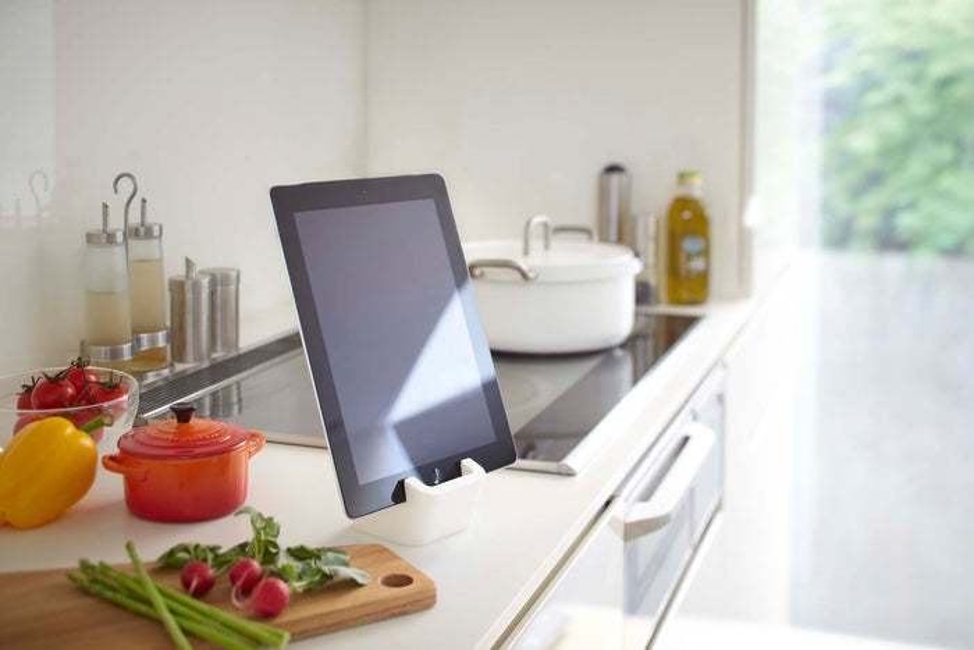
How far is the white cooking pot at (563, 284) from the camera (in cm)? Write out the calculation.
Opposite edges: (467, 267), (642, 267)
Real size ≈ 27.1 cm
Size in pixels = 642 - 467 = 175 px
Focal length ≈ 1070 px
Distance from the camera = focal length × real size / size in pixels = 1070 × 27.1 / 175 = 165.7 cm
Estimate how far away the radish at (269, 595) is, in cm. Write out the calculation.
Opposite edges: (249, 597), (290, 597)
Real size ≈ 2.9 cm
Size in pixels = 290 - 249 = 41 px
Distance from the camera = focal length × real size / size in pixels = 1070 × 2.9 / 41 = 75.7 cm
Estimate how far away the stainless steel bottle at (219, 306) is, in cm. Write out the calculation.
Opposite edges: (219, 267), (230, 353)
Real size ≈ 13.1 cm
Size in pixels = √((230 - 219)² + (353 - 267)²) = 87 px
Distance from the camera = focal length × real size / size in pixels = 1070 × 13.1 / 87 = 161.1 cm
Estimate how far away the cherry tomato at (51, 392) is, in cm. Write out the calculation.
Opposite edges: (31, 394), (77, 394)
Real size ≈ 4.5 cm
Size in pixels = 77 - 31 = 46 px
Distance from the camera = focal length × real size / size in pixels = 1070 × 4.5 / 46 = 104.7 cm
